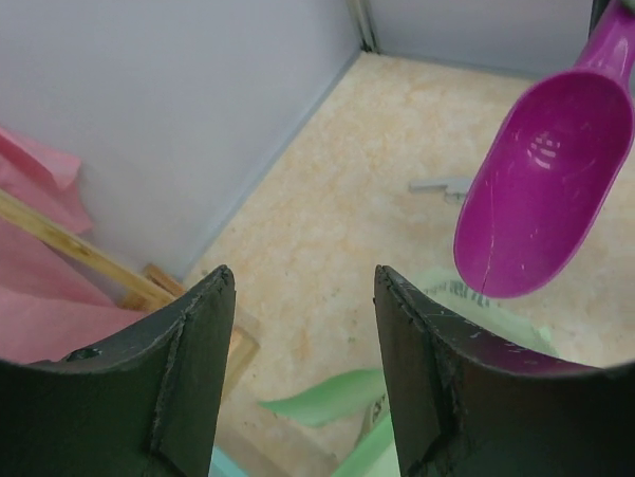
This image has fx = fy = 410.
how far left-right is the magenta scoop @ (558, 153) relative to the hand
About 13.3 cm to the right, I think.
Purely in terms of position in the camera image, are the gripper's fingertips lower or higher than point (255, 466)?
In the camera image, the gripper's fingertips appear higher than point (255, 466).
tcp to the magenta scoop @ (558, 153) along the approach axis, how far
Approx. 8.7 cm.
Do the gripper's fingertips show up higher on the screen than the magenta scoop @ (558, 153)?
No.
